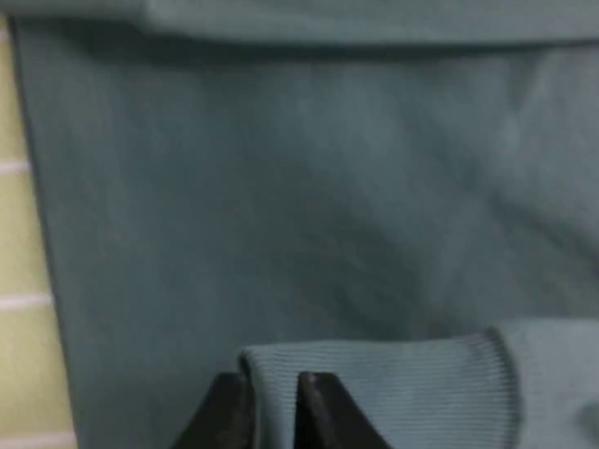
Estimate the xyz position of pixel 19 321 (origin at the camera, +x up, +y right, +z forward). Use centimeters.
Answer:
(-2.8, -8.1, 21.0)

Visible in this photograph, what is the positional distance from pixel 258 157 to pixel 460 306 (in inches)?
2.83

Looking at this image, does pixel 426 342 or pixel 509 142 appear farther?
pixel 509 142

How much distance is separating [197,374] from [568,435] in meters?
0.102

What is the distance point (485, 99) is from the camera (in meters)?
0.218

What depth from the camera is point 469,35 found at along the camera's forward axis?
21.7cm

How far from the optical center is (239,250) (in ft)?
0.699

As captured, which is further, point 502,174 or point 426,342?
point 502,174

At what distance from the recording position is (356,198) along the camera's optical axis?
0.215 meters

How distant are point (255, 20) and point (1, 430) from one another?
5.50 inches

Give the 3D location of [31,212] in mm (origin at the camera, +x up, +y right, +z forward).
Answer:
(4, -79, 214)

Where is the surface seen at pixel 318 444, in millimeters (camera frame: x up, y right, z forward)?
(-27, 2, 92)

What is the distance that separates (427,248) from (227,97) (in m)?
0.073

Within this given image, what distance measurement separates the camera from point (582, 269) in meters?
0.214

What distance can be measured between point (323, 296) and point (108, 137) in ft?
0.257

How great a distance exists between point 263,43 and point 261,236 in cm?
5.7

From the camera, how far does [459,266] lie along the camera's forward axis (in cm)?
21.3

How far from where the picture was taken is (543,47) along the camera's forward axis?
22.0cm

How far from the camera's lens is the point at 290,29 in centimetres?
21.9

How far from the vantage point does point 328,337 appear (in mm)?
211

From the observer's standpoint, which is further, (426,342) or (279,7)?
(279,7)
